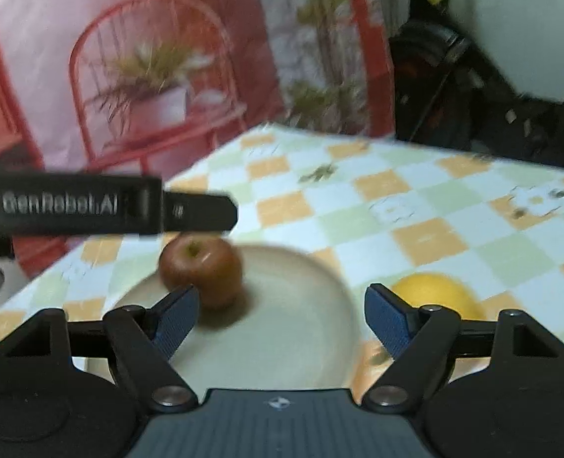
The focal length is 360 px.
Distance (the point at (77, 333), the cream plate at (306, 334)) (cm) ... 18.1
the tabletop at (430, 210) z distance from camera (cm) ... 33.6
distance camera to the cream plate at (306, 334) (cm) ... 24.3
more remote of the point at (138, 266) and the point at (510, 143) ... point at (510, 143)
